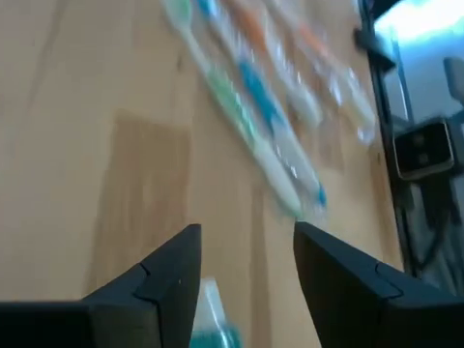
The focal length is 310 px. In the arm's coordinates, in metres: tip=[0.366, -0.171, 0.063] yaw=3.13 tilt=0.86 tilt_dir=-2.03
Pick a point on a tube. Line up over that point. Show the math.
Tube: pixel (213, 319)
Spot straight below the gripper: (182, 259)
Offset right in the image ≈ 0.010 m
Offset up in the image ≈ -0.030 m
Image right, in the arm's axes = (cos(yaw), sin(yaw)) = (cos(3.13), sin(3.13)) = (-1.000, 0.012)
Image up, in the arm's axes = (-sin(yaw), cos(yaw)) = (-0.012, -1.000)
Move = offset right · image right + offset up · image up = 0.010 · (-1.000, 0.012) + (-0.030) · (-0.012, -1.000) = (-0.010, 0.030) m
Target = tip + move = (0.366, -0.171) + (-0.010, 0.030) = (0.356, -0.141) m
Distance to move = √((-0.010)² + 0.030²) = 0.032 m
Lined up already (within 0.02 m)? 0.032 ≥ 0.02, so no
